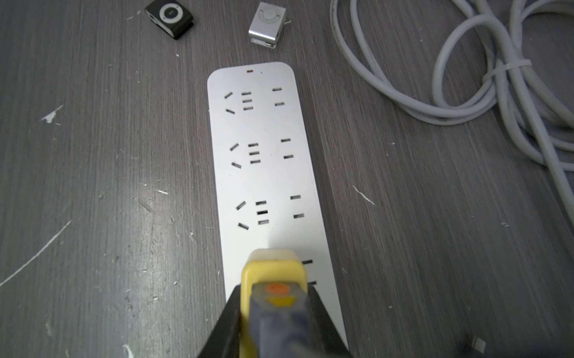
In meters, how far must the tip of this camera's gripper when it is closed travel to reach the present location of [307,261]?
0.046

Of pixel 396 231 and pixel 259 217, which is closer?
pixel 259 217

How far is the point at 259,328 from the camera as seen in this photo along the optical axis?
6.0 centimetres

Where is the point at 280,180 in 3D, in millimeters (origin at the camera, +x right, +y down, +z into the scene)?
(3, 0, 145)

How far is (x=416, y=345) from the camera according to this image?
0.489 feet

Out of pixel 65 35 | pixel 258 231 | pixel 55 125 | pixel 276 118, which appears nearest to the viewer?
pixel 258 231

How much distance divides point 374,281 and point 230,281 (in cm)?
11.1

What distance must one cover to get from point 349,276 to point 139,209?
17.8cm

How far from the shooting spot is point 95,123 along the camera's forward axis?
0.182 m

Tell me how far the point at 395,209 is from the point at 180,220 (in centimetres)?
18.1

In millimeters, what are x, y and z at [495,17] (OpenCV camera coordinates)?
(190, -132, 174)

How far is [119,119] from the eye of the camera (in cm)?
18.4

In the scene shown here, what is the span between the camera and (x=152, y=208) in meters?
0.167

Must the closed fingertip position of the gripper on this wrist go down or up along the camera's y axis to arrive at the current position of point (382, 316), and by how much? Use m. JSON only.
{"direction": "down", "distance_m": 0.046}

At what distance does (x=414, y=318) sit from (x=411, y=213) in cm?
7.5

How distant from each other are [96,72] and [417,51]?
320mm

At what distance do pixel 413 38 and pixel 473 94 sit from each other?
7.8 centimetres

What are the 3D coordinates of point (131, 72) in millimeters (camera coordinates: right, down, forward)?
(-141, -99, 195)

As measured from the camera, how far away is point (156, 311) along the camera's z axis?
0.150 m

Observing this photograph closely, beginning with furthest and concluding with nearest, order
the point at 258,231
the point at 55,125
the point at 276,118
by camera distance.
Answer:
the point at 55,125 > the point at 276,118 > the point at 258,231

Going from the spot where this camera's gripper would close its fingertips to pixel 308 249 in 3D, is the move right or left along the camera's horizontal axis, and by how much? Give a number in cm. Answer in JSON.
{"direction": "right", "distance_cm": 2.1}

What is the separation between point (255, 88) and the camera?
0.162m

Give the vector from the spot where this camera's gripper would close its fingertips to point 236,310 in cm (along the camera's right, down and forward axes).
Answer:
(-1.6, -0.5, -2.0)

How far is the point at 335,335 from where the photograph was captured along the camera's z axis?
2.50 inches

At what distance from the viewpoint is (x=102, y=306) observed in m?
0.150

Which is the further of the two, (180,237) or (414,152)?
(414,152)
